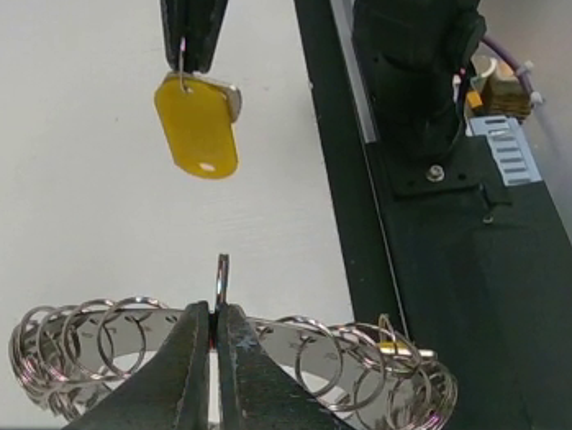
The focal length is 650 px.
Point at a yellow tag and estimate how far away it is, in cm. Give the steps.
Pixel: (195, 112)
Opposite edges: (162, 127), (231, 124)
Apparent span = √((231 - 162)² + (127 - 124)²) = 69 px
Actual span ≈ 2.1 cm
Distance = focal length · actual span / apparent span = 650 · 2.1 / 69 = 19.8 cm
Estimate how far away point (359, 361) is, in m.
0.175
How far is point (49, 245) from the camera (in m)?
0.539
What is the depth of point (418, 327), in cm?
45.8
